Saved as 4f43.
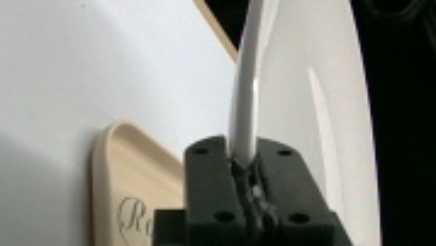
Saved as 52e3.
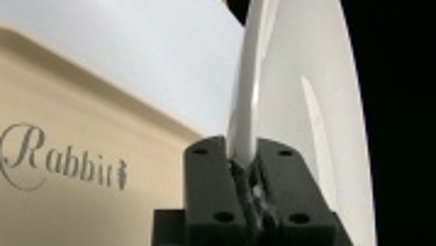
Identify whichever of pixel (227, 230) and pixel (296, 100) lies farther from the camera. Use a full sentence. Between pixel (296, 100) and pixel (227, 230), the one that lies farther from the camera is pixel (296, 100).
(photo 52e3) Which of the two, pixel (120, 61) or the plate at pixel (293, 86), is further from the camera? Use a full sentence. Between pixel (120, 61) and the plate at pixel (293, 86), the one lying at greater depth is pixel (120, 61).
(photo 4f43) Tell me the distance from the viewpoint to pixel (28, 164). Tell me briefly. Pixel (28, 164) has a depth from the camera of 0.222 metres.
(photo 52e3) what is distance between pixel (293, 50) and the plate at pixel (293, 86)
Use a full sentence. Between pixel (293, 50) and the plate at pixel (293, 86), the distance is 0.015 metres.
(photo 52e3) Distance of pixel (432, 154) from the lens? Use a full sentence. The estimated depth of pixel (432, 154) from the camera is 1.021 metres.
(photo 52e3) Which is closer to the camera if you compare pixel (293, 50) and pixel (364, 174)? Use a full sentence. Between pixel (293, 50) and pixel (364, 174), the one more in the foreground is pixel (293, 50).
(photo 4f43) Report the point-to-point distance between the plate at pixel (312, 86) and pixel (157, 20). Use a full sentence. The real-world distance between the plate at pixel (312, 86) and pixel (157, 20) is approximately 0.222 metres.
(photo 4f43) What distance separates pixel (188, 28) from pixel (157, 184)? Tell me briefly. Straight-line distance, pixel (188, 28) to pixel (157, 184): 0.220 metres.
